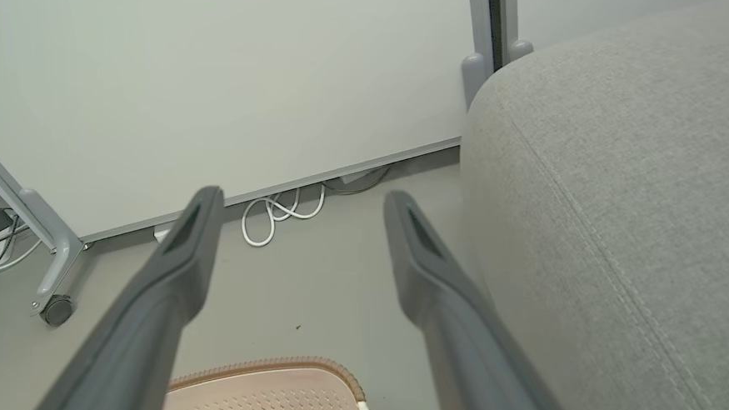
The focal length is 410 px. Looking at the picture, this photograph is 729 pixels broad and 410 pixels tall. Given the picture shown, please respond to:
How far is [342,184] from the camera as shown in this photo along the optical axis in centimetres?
92.0

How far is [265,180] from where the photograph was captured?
842 millimetres

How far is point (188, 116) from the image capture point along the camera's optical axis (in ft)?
2.38

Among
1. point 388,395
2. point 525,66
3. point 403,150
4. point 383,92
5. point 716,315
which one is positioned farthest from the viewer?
point 403,150

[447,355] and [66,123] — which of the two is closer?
[447,355]

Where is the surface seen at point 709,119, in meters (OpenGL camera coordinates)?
(0.226, 0.056, -0.288)

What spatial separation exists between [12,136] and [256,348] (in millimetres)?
637

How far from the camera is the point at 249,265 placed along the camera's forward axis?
80.8 centimetres

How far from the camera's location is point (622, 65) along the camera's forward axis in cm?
37.0

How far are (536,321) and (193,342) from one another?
58.5cm

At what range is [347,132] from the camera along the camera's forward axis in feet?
2.59

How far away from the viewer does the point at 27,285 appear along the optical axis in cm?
92.8

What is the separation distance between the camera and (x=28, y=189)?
0.79m

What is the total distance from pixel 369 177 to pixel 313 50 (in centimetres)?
32.7

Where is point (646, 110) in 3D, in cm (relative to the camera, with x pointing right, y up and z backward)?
(20.3, 6.9, -31.6)

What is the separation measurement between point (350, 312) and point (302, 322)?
0.268 ft

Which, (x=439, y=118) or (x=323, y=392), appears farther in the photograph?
(x=439, y=118)

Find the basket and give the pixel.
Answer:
(243, 407)
